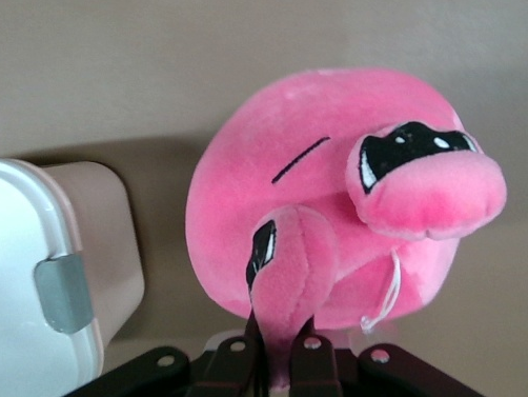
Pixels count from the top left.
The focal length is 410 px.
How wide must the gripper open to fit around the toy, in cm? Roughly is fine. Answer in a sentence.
The width across the toy works out to 16 cm.

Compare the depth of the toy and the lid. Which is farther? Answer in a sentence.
Of the two, the toy and the lid, the farther is the lid.

